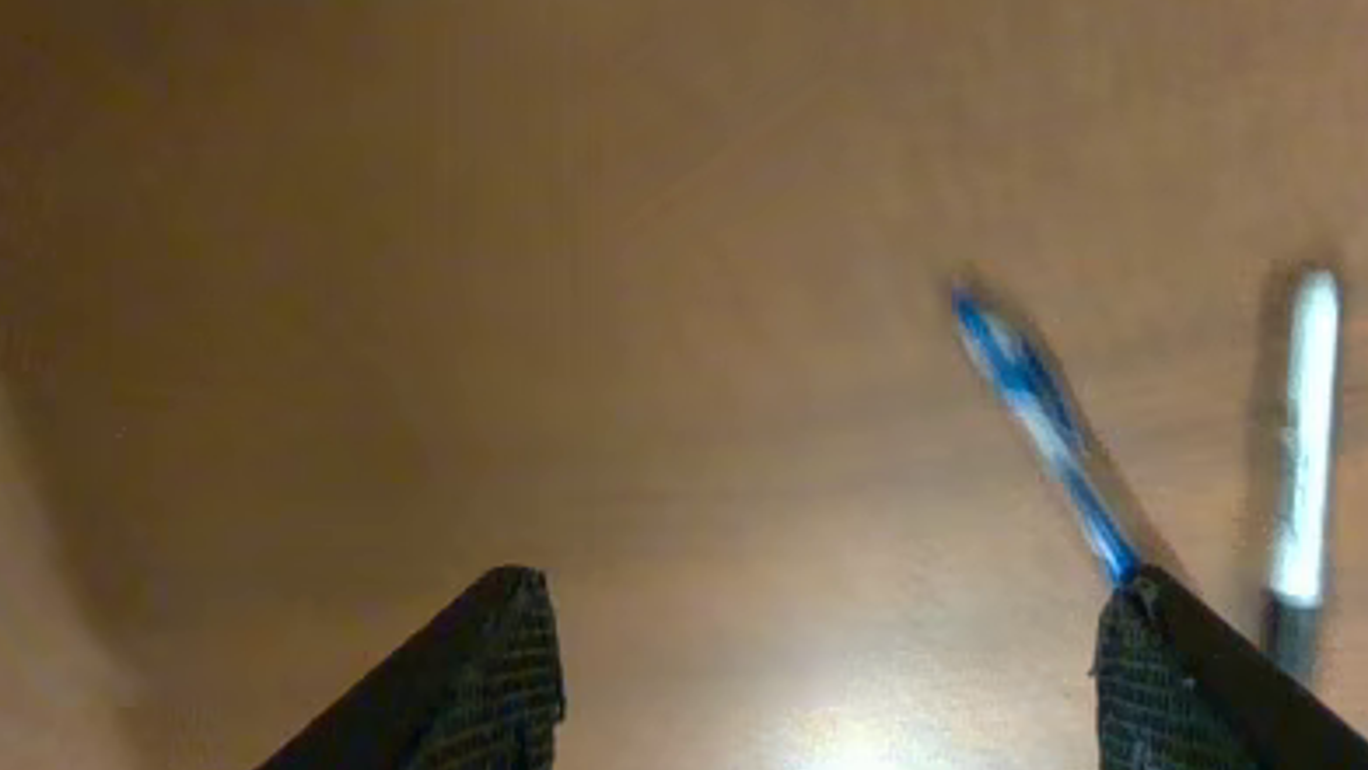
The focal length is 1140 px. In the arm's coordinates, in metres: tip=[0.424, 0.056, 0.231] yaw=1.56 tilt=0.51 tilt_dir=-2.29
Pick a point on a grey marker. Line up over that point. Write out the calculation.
Grey marker: pixel (1310, 397)
Where the gripper would land: (1177, 237)
Gap right in the picture ≈ 0.037 m
Gap up in the picture ≈ -0.042 m
Picture right, in the arm's axes = (cos(yaw), sin(yaw)) = (cos(1.56), sin(1.56)) = (0.011, 1.000)
Picture up, in the arm's axes = (-sin(yaw), cos(yaw)) = (-1.000, 0.011)
Move = gap right · picture right + gap up · picture up = 0.037 · (0.011, 1.000) + (-0.042) · (-1.000, 0.011) = (0.042, 0.037) m
New position = tip + move = (0.424, 0.056) + (0.042, 0.037) = (0.466, 0.093) m
Distance to move = √(0.042² + 0.037²) = 0.056 m
Lined up to begin with (within 0.02 m)? 0.056 ≥ 0.02, so no
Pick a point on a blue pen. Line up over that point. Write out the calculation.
Blue pen: pixel (998, 344)
Where the gripper would land: (1177, 237)
Gap right in the picture ≈ -0.050 m
Gap up in the picture ≈ -0.037 m
Picture right, in the arm's axes = (cos(yaw), sin(yaw)) = (cos(1.56), sin(1.56)) = (0.011, 1.000)
Picture up, in the arm's axes = (-sin(yaw), cos(yaw)) = (-1.000, 0.011)
Move = gap right · picture right + gap up · picture up = -0.050 · (0.011, 1.000) + (-0.037) · (-1.000, 0.011) = (0.036, -0.050) m
New position = tip + move = (0.424, 0.056) + (0.036, -0.050) = (0.460, 0.006) m
Distance to move = √(0.036² + (-0.050)²) = 0.062 m
Lined up to begin with (within 0.02 m)? 0.062 ≥ 0.02, so no
